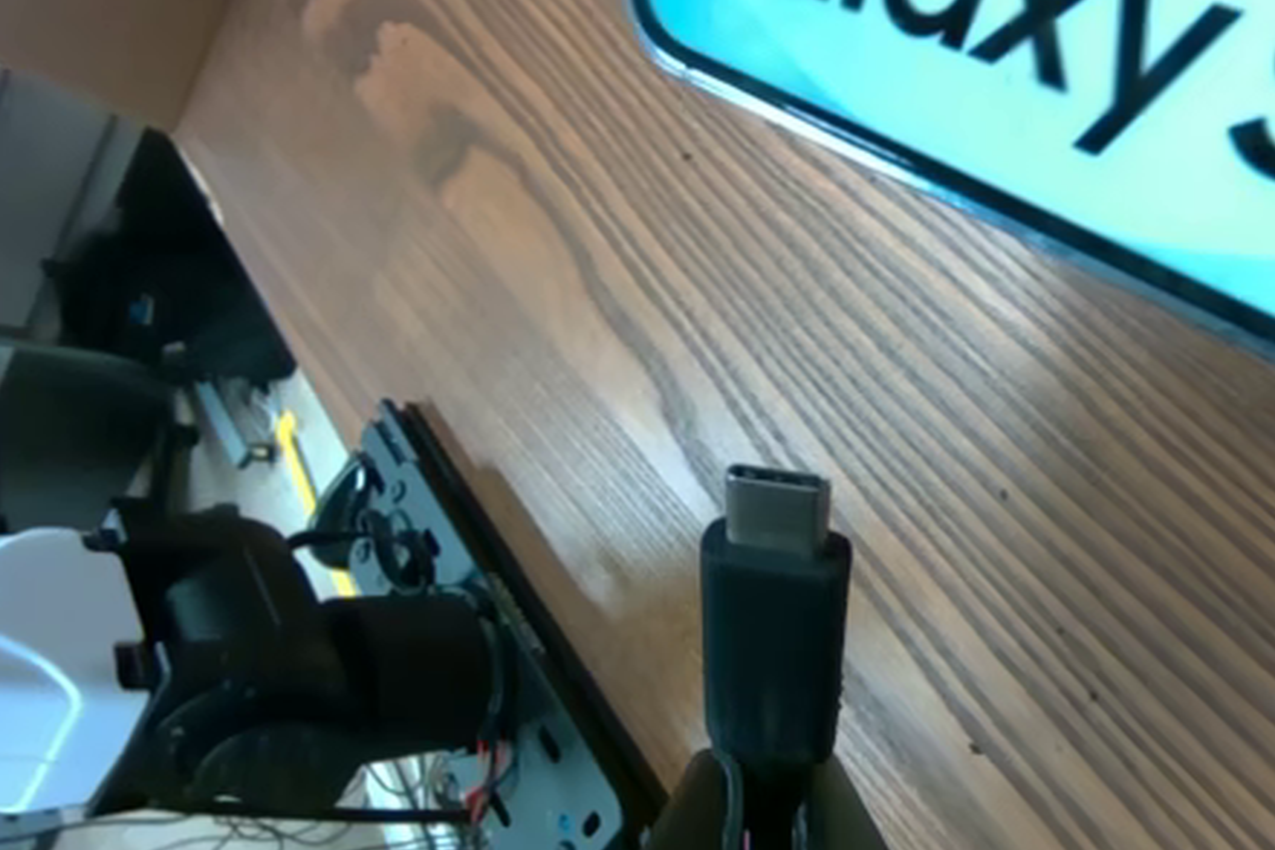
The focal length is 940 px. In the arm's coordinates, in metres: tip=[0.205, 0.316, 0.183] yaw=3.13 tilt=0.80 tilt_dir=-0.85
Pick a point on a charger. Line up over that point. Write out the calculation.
Charger: pixel (779, 611)
Where the gripper would land: (1173, 659)
Gap right in the picture ≈ 0.009 m (measured in the arm's xy plane; from this camera angle, the point appears left of the landing spot)
Gap up in the picture ≈ 0.018 m
Picture right, in the arm's axes = (cos(yaw), sin(yaw)) = (cos(3.13), sin(3.13)) = (-1.000, 0.012)
Picture up, in the arm's axes = (-sin(yaw), cos(yaw)) = (-0.012, -1.000)
Move = gap right × picture right + gap up × picture up = 0.009 × (-1.000, 0.012) + 0.018 × (-0.012, -1.000) = (-0.009, -0.018) m
Goal = tip + move = (0.205, 0.316) + (-0.009, -0.018) = (0.196, 0.298) m
Distance to move = √((-0.009)² + (-0.018)²) = 0.02012 m
Lined up to begin with (within 0.02 m)? 0.02012 ≥ 0.02, so no
